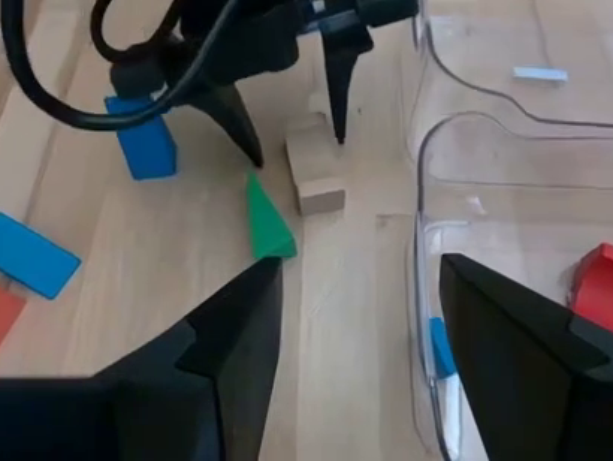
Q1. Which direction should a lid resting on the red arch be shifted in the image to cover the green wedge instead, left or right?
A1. left

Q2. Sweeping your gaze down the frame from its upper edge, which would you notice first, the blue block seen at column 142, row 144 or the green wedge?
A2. the blue block

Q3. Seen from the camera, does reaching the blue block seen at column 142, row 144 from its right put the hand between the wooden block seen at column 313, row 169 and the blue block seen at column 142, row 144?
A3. yes

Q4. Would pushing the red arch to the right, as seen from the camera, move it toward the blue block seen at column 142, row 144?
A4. no

